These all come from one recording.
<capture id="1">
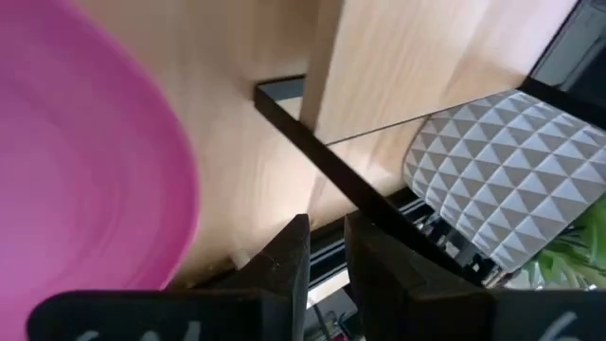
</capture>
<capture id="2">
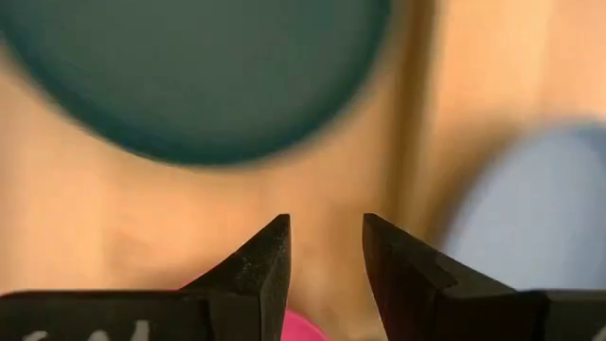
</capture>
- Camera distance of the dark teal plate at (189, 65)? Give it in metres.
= 0.170
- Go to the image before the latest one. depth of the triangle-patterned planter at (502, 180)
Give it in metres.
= 0.235
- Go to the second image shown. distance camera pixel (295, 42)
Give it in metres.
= 0.185
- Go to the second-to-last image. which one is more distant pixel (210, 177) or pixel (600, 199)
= pixel (600, 199)
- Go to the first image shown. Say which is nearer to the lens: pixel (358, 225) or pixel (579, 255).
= pixel (358, 225)
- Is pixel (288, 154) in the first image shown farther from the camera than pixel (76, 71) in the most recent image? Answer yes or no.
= Yes
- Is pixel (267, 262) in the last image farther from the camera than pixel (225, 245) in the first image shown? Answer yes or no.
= No
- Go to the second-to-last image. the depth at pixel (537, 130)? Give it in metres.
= 0.229
